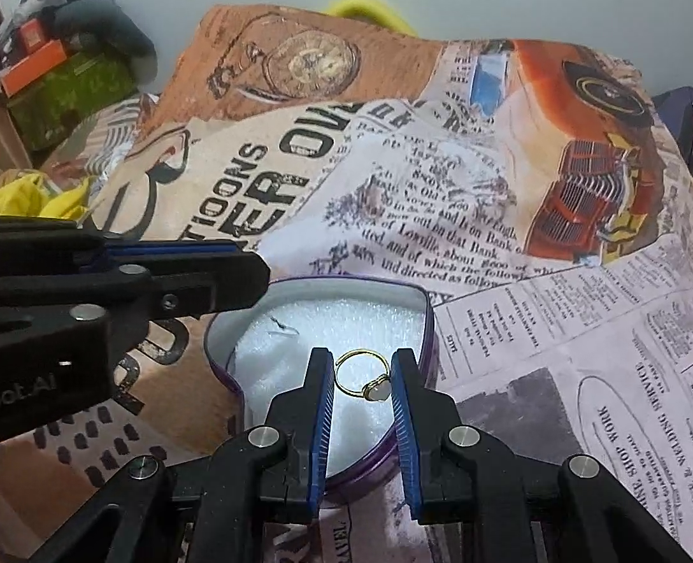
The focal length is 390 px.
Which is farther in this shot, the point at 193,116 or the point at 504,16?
the point at 504,16

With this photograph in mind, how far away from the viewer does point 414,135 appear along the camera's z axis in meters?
0.293

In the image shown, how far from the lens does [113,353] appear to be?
68 millimetres

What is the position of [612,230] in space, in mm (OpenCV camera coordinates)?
(196, -36, 242)

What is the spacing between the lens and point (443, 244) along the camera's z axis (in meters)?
0.232

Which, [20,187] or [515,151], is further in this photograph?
[20,187]

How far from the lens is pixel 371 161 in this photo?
26.1cm

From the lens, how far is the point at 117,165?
0.518 m

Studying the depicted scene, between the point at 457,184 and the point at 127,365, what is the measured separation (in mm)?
238

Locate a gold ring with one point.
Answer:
(362,374)

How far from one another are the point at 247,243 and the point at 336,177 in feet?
0.252

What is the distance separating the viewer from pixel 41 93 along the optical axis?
3.359 feet

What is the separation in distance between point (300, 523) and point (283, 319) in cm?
12.0

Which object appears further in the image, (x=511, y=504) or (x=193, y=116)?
(x=193, y=116)

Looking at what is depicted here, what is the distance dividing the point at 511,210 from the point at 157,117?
1.661ft

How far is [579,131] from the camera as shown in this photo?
0.381 meters

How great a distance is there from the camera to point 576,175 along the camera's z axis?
0.285m

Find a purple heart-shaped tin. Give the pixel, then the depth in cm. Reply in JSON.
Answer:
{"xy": [428, 344], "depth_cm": 15.3}

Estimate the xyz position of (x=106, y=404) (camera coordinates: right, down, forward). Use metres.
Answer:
(-0.129, 0.067, 0.176)
